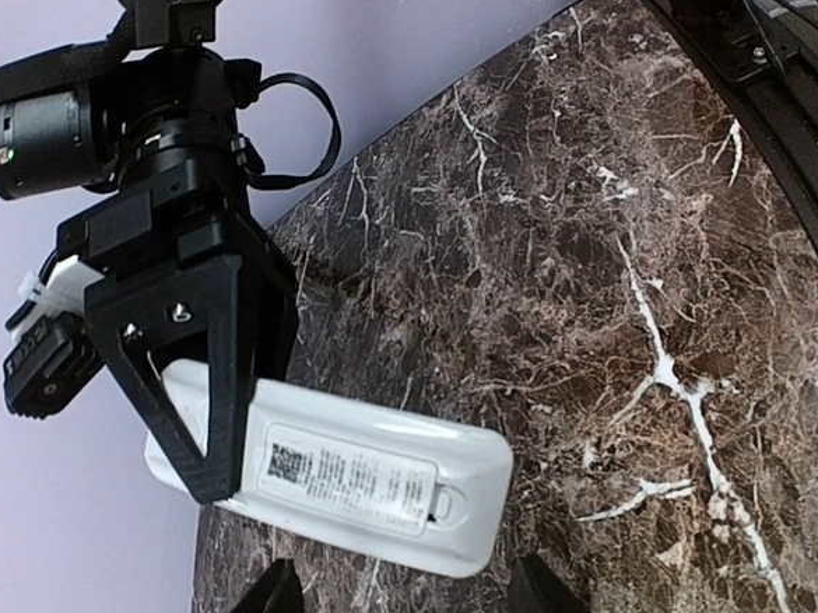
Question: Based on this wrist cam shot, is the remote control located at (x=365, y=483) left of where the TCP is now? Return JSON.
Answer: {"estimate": true}

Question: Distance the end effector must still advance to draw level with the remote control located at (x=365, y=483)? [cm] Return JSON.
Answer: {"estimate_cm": 4.5}

